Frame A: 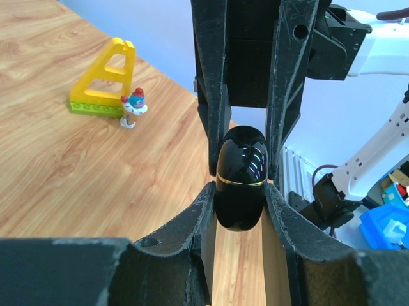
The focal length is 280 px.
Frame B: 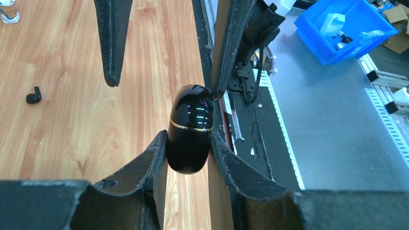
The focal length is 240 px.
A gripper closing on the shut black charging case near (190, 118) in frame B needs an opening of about 20mm.
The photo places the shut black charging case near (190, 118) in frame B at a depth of 113mm.
